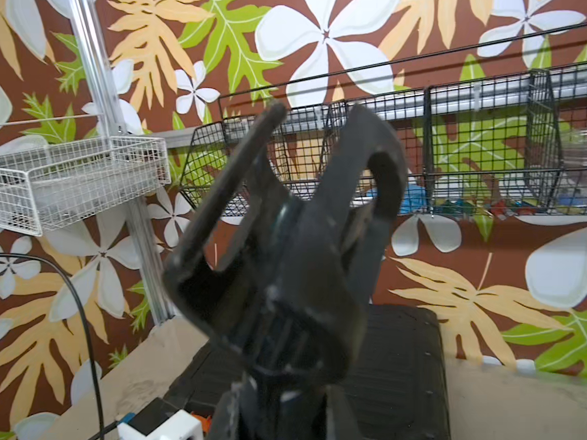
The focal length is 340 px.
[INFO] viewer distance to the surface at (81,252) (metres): 0.658
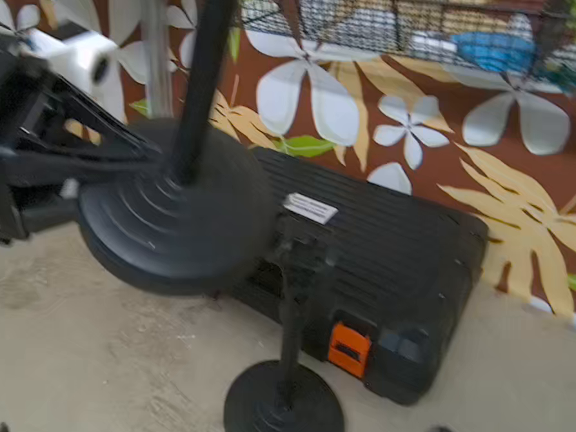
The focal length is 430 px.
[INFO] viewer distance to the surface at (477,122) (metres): 0.580
